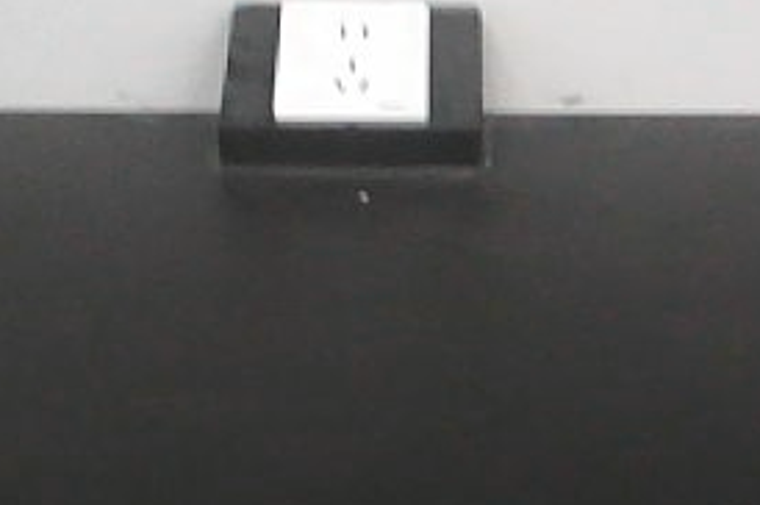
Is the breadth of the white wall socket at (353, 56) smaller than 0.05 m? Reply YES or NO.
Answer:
NO.
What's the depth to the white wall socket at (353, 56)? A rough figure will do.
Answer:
Estimated at 78 cm.
